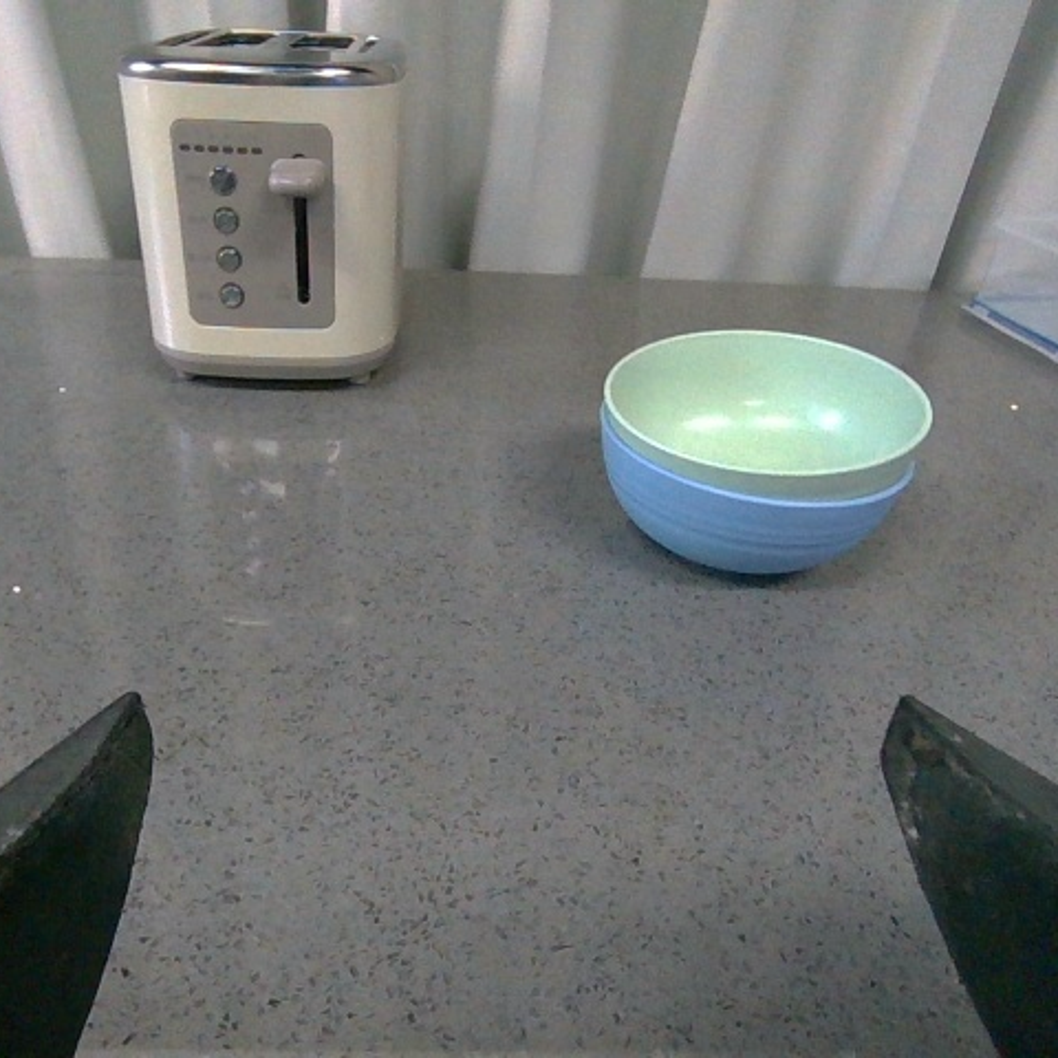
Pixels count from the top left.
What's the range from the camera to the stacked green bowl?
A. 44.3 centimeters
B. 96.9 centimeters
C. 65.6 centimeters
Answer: A
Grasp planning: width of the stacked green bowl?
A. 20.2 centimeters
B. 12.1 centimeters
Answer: B
